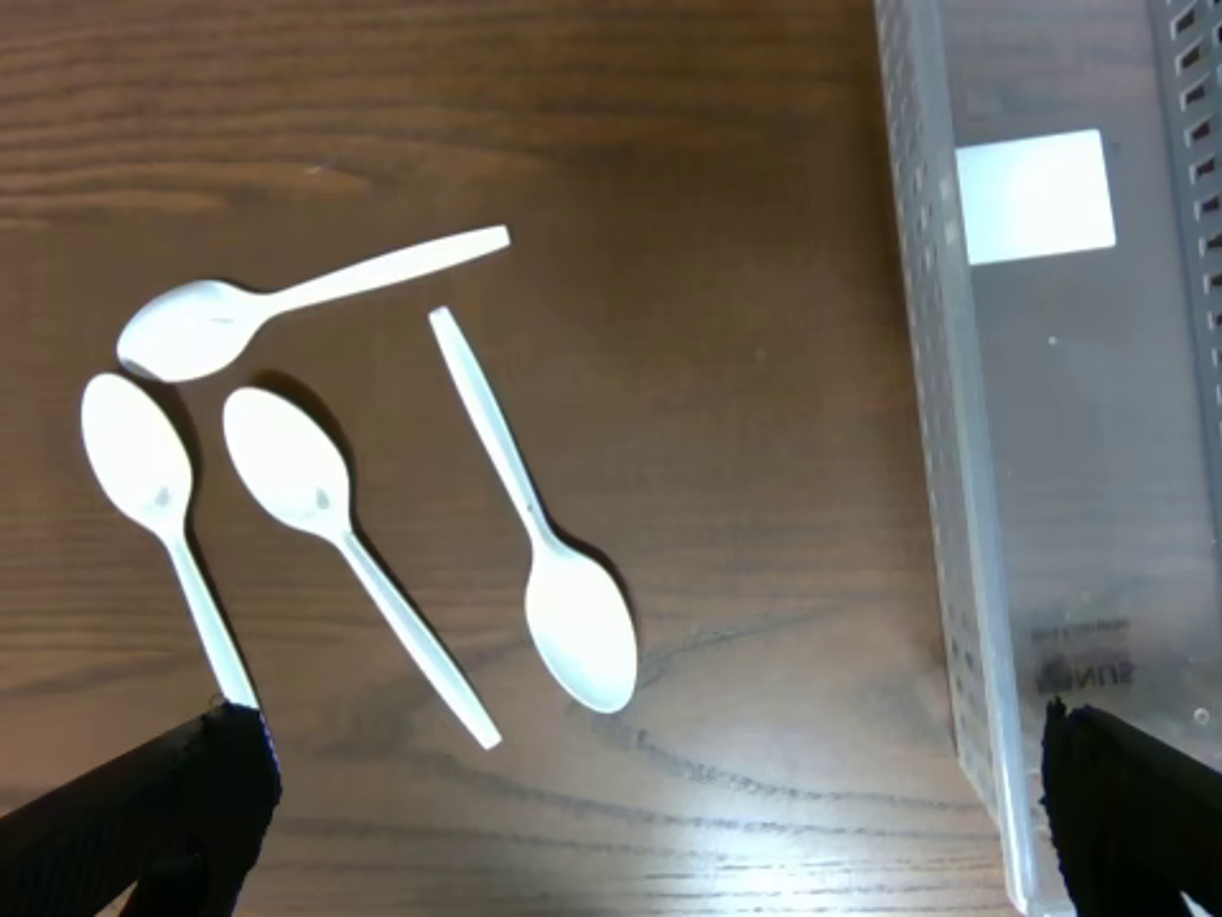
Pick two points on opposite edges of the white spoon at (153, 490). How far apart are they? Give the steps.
Physical size ≈ 14.2 cm
Endpoints: (96, 376), (256, 695)
Size in the image = sqrt((256 - 96)^2 + (695 - 376)^2) = 357 px
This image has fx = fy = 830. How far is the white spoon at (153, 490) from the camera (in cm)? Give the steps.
Depth = focal length * physical size / size in the image = 830 * 14.2 / 357 = 33.0 cm
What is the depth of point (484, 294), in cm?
32.6
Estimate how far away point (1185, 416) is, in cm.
30.7
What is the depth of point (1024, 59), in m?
0.313
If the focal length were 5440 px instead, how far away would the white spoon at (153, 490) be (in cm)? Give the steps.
Depth = focal length * physical size / size in the image = 5440 * 14.2 / 357 = 216.4 cm
